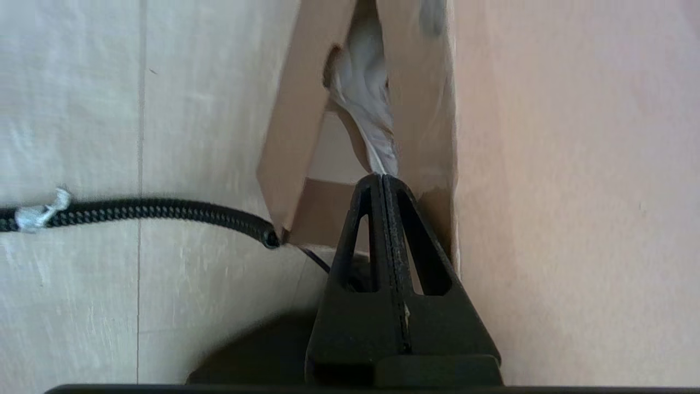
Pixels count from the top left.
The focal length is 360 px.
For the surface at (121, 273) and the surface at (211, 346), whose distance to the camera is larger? The surface at (211, 346) is further away.
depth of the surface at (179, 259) The camera is 43.2 cm from the surface at (179, 259).
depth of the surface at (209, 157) 38.8 cm.
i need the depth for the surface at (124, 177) It's roughly 35.9 cm from the lens.
